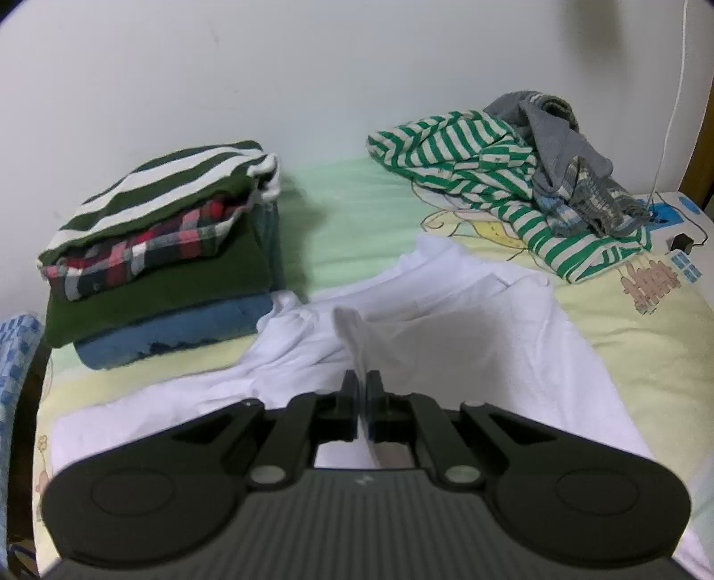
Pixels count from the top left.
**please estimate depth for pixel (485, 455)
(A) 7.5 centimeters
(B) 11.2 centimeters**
A

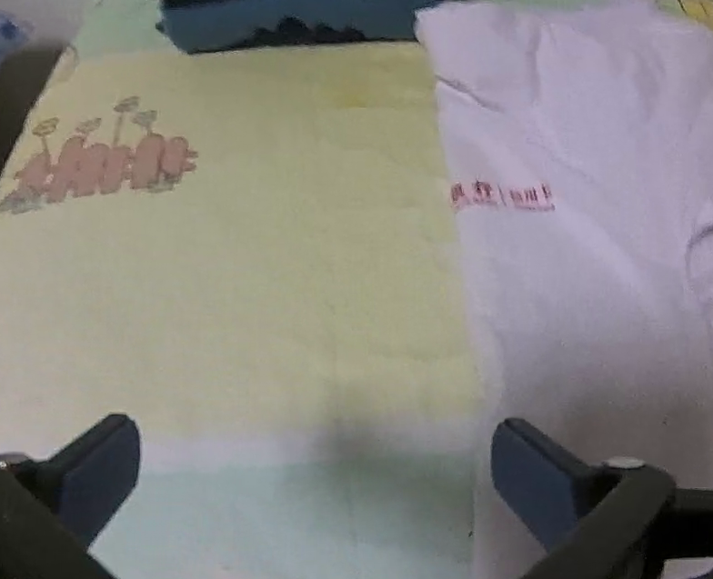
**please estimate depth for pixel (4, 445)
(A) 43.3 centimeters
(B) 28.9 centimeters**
B

